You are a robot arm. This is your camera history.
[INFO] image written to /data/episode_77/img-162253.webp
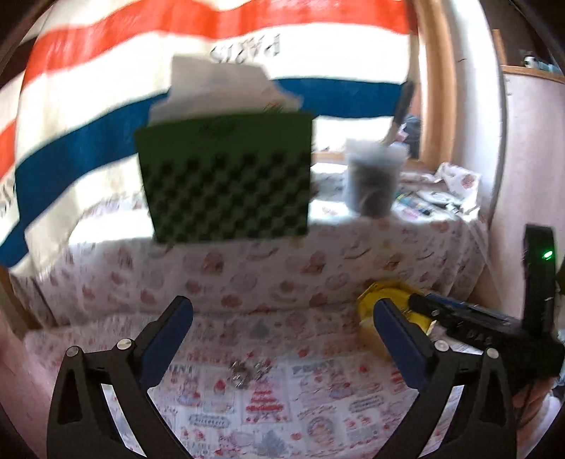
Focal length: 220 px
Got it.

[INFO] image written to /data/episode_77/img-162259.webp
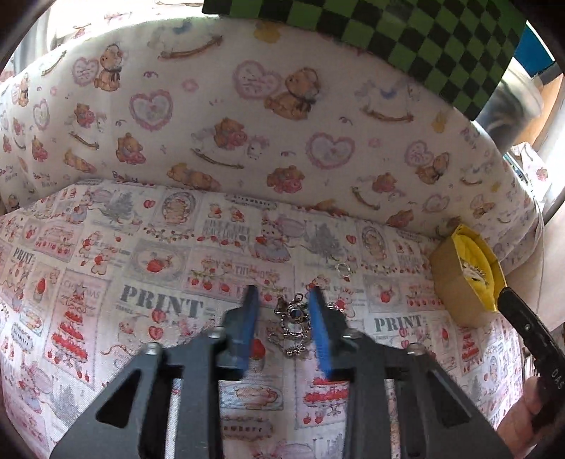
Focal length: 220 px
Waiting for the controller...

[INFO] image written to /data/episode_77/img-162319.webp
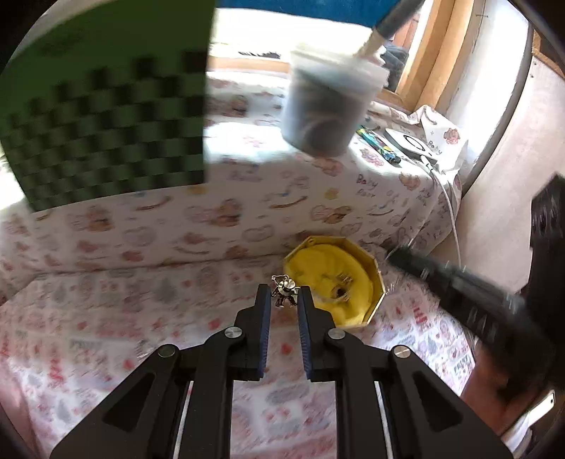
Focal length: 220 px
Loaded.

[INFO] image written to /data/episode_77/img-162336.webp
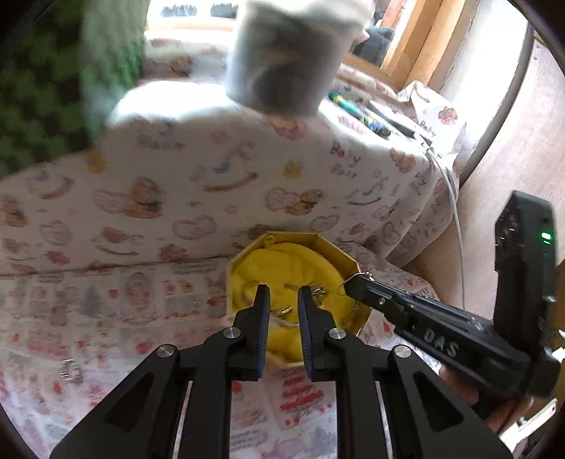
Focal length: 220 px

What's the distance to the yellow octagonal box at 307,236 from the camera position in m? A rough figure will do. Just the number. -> 0.21
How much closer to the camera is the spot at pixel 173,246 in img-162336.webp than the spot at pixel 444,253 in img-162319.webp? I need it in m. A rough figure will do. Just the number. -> 0.16
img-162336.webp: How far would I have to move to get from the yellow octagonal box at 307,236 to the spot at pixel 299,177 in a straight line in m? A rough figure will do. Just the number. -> 0.07
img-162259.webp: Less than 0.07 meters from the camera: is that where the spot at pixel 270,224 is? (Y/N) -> N
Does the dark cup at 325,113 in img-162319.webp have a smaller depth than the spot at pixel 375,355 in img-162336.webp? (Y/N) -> N
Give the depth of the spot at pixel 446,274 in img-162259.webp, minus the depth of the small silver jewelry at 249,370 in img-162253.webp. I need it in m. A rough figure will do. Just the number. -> -0.05
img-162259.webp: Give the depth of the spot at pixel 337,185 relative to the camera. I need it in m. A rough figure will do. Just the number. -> 0.18
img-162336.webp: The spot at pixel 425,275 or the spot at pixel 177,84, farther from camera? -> spot at pixel 425,275
